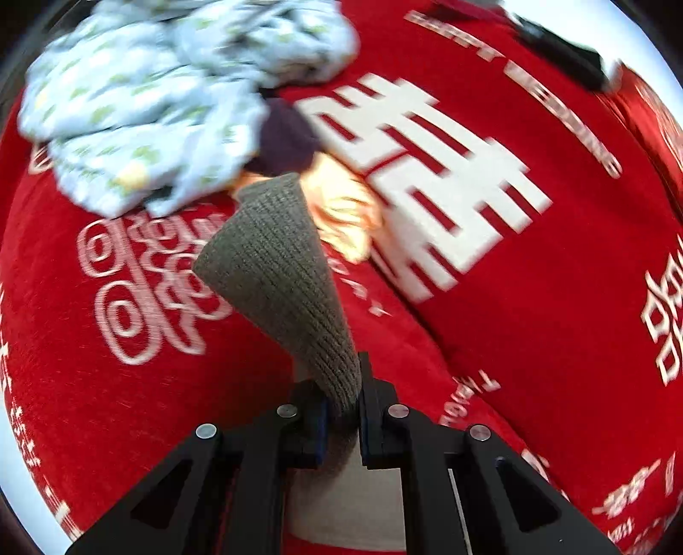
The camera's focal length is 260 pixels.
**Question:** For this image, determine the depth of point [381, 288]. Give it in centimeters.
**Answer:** 39.1 cm or so.

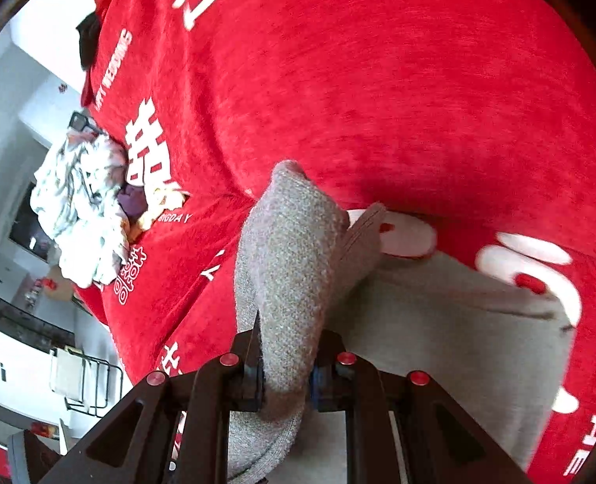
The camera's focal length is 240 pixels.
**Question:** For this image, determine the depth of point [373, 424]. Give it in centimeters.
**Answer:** 4.6 cm or so.

